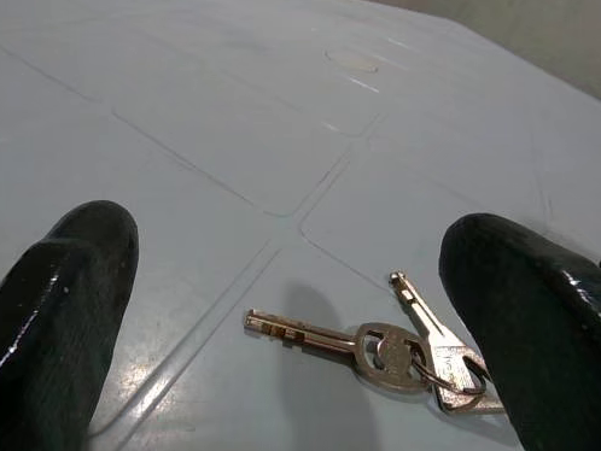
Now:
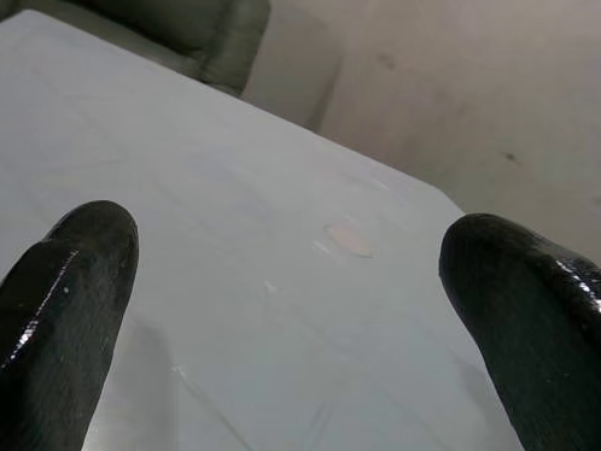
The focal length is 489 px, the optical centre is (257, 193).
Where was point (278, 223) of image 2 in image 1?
[272, 53]
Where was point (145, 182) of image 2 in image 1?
[122, 33]
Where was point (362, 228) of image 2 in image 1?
[367, 52]
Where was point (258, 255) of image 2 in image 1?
[252, 76]
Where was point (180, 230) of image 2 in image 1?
[164, 64]
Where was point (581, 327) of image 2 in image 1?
on the gripper
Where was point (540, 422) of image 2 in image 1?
on the gripper
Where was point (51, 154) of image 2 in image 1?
[16, 20]
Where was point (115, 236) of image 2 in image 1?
on the gripper
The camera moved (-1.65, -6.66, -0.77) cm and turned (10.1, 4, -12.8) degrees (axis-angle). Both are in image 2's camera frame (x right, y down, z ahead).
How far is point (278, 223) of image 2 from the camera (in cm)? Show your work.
Same point in image 1: (272, 53)
Lens distortion: small
Corrected for the turn = (272, 53) rotated by (-10.1, -4, 12.8) degrees = (258, 145)
Disparity in y = 145 − 223 = -78 px
Pixels from centre = 145 − 193 = -48 px
Depth = (focal length × move down − pixels from centre × move ahead) / disparity = (489 × (-6.66) − (-48) × (-0.77)) / (-78) = (-3256.74 − 36.96) / (-78) = -3293.7 / (-78) = 42.2 cm
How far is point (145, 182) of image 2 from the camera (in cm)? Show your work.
Same point in image 1: (122, 33)
Lens distortion: small
Corrected for the turn = (122, 33) rotated by (-10.1, -4, 12.8) degrees = (121, 93)
Disparity in y = 93 − 182 = -89 px
Pixels from centre = 93 − 193 = -100 px
Depth = (focal length × move down − pixels from centre × move ahead) / disparity = (489 × (-6.66) − (-100) × (-0.77)) / (-89) = (-3256.74 − 77) / (-89) = -3333.74 / (-89) = 37.5 cm
